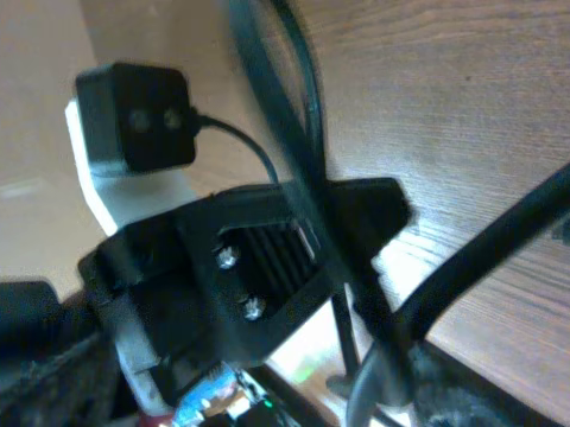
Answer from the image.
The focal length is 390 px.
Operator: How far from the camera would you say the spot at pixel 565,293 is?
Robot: Roughly 236mm from the viewpoint.
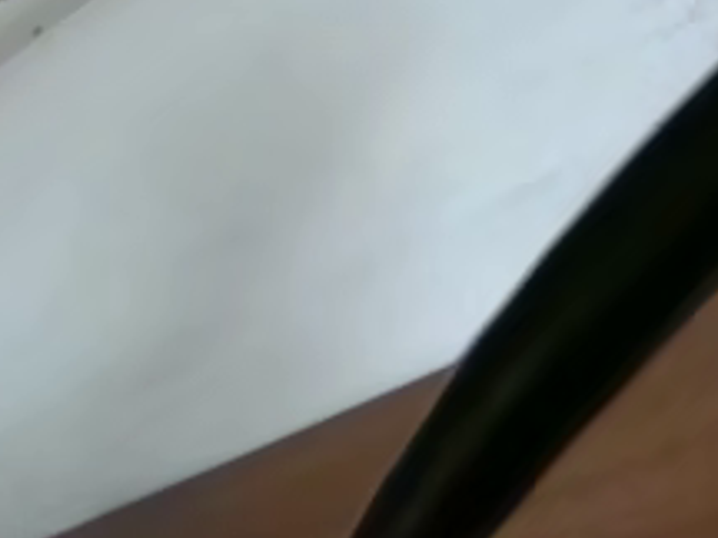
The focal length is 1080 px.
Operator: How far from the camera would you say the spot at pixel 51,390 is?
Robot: Roughly 696mm from the viewpoint.
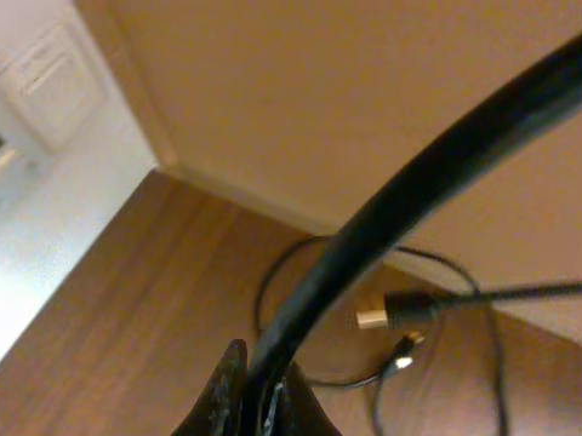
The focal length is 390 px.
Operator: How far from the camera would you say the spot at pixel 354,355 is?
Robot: Roughly 411mm from the viewpoint.
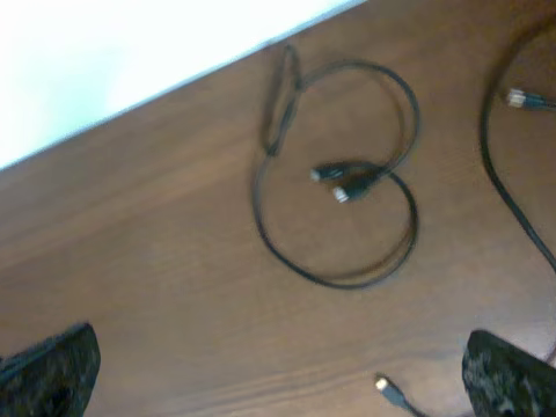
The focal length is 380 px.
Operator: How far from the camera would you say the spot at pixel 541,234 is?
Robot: Roughly 373mm from the viewpoint.
